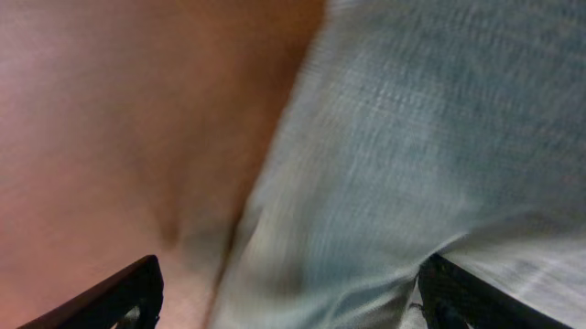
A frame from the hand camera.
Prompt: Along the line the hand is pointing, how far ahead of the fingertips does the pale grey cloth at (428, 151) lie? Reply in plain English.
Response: 0.7 inches or so.

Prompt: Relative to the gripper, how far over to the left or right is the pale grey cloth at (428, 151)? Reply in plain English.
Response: From here, 1.7 inches to the right.

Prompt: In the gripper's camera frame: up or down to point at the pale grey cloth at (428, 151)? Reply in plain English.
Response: Go up.

